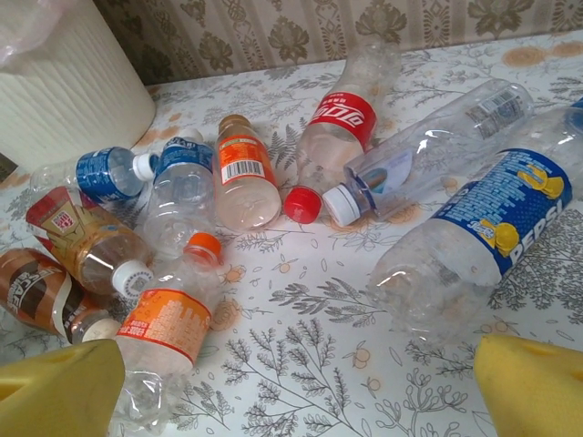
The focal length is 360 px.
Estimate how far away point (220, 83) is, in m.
0.574
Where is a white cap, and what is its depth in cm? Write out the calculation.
Pixel: (341, 204)
Edges: (333, 189), (350, 223)
Span in the image = √((350 − 333)² + (223 − 189)²) = 38 px
True span ≈ 3.1 cm
Depth = focal length × true span / span in the image = 360 × 3.1 / 38 = 29.4 cm
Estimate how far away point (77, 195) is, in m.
0.374
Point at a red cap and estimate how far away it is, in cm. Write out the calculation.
Pixel: (302, 204)
Edges: (287, 197), (318, 213)
Span in the image = √((318 − 287)² + (213 − 197)²) = 35 px
True span ≈ 2.9 cm
Depth = focal length × true span / span in the image = 360 × 2.9 / 35 = 29.8 cm
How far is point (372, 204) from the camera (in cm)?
27.9
